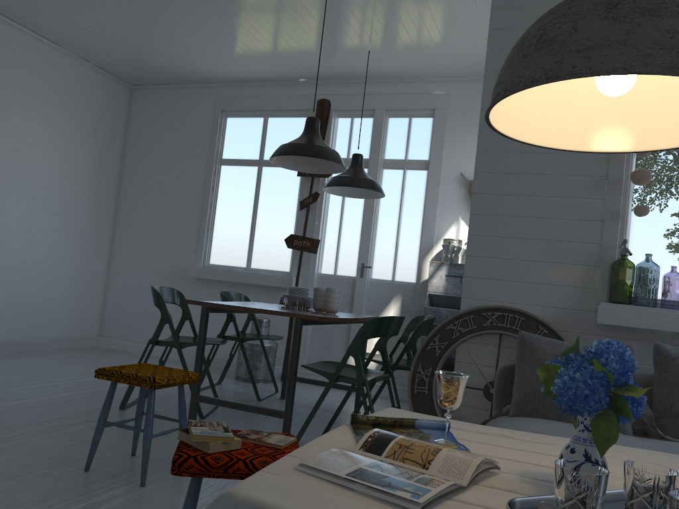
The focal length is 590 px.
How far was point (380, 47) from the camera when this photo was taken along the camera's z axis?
609cm

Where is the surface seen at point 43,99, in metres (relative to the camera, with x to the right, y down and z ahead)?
(-3.50, -1.96, 6.94)

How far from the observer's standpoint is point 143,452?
3.05m

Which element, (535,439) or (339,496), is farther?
(535,439)

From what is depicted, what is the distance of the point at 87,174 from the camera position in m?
7.66

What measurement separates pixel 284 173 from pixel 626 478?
6.58m

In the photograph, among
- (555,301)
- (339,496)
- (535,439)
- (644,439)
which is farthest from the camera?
(555,301)

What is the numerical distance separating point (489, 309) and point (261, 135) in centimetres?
455

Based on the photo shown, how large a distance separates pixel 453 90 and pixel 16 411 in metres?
5.30

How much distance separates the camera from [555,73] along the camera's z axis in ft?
4.01

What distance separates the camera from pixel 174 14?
5864 millimetres

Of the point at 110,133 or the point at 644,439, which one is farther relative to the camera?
the point at 110,133

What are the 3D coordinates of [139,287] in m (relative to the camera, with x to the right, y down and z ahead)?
(-2.70, 0.31, 7.95)

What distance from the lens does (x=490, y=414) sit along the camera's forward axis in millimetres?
3820

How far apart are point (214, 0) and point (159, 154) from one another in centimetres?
301

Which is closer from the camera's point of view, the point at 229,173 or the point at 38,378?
the point at 38,378

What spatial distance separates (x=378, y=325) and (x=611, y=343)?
2.46m

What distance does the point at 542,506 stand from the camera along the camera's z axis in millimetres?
971

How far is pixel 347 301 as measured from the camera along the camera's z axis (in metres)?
6.93

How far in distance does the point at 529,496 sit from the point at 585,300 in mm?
2814

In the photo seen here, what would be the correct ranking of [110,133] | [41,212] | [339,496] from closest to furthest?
[339,496], [41,212], [110,133]

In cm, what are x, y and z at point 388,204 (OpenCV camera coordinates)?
(58, -71, 688)

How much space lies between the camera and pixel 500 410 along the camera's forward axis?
3417 millimetres
